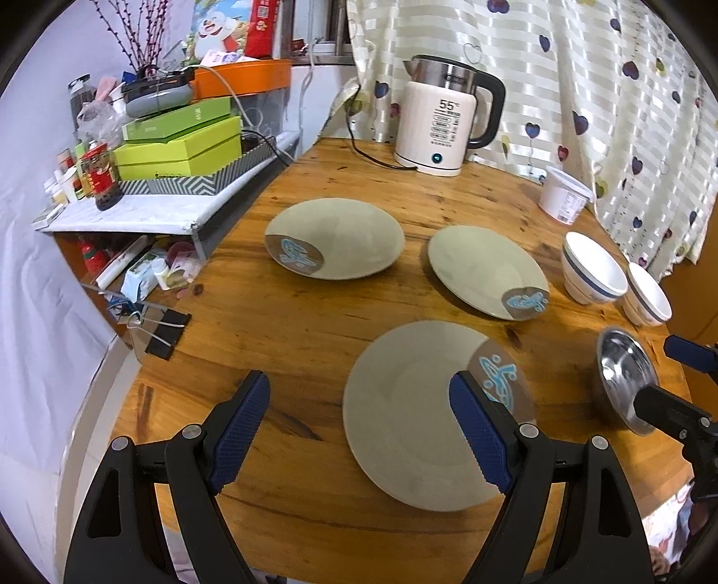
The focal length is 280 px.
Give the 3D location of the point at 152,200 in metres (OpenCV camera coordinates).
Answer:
(-0.373, -0.183, 0.377)

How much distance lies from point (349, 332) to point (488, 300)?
0.139m

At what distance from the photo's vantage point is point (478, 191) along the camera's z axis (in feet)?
1.497

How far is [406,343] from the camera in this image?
0.213m

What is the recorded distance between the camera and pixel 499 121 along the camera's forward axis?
42.5 cm

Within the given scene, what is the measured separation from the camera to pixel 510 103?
48.9 centimetres

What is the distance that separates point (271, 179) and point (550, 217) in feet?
2.022

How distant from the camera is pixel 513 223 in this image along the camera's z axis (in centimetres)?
39.0

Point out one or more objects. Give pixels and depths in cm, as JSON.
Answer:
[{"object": "kettle", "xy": [442, 121], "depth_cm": 40.1}, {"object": "wooden table", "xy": [313, 314], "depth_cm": 23.9}]

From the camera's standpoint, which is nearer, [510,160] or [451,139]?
[451,139]

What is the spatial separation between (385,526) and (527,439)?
0.410 feet

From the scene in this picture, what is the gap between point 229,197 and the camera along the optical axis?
15.91 inches

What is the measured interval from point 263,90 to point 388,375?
60.5cm

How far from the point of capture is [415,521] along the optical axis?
133 millimetres

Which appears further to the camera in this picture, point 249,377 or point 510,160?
point 510,160

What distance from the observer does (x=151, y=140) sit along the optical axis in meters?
0.316

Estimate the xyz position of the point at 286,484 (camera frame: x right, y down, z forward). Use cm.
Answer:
(-4.5, 11.8, 14.6)

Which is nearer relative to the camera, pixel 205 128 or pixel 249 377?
pixel 249 377
